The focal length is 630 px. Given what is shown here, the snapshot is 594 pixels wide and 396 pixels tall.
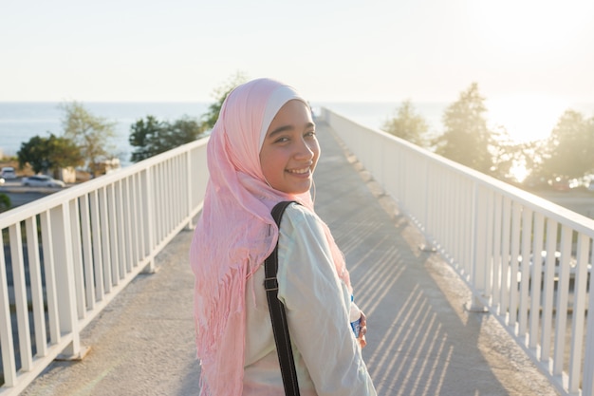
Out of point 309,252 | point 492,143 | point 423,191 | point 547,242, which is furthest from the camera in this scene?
point 492,143

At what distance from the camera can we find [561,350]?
3145 millimetres

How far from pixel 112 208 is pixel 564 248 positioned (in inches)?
119

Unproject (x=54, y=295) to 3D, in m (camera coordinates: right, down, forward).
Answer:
(-1.36, 0.55, 3.54)

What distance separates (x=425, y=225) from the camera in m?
6.52

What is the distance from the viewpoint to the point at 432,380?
358 cm

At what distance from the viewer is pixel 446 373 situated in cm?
367

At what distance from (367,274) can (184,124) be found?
50898 millimetres

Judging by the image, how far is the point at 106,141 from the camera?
7612cm

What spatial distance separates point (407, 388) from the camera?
11.4ft

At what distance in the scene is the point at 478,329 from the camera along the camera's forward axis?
172 inches

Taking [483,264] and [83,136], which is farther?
[83,136]

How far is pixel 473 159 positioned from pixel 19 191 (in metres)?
49.6

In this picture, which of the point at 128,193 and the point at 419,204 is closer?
the point at 128,193

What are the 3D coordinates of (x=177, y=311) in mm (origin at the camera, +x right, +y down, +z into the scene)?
(-882, 844, 4660)

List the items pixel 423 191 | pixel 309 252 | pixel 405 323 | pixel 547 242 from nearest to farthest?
pixel 309 252 < pixel 547 242 < pixel 405 323 < pixel 423 191

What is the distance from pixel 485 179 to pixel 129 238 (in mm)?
2713

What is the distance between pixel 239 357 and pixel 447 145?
73407 millimetres

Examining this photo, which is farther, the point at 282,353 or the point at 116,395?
the point at 116,395

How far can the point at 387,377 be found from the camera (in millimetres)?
3607

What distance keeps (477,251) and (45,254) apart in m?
2.91

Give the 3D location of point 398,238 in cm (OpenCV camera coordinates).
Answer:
(114, 46, 707)

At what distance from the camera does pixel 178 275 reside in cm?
559
